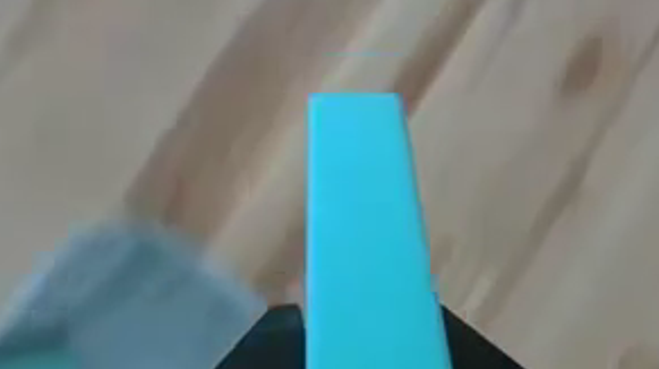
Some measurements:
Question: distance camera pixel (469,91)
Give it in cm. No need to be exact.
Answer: About 36 cm

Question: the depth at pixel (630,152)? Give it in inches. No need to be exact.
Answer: About 16 in

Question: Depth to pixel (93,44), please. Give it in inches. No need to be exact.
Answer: About 12 in

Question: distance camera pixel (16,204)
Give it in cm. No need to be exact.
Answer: About 29 cm

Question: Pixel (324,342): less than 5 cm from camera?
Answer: No

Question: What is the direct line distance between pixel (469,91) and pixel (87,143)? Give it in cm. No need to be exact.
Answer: About 18 cm

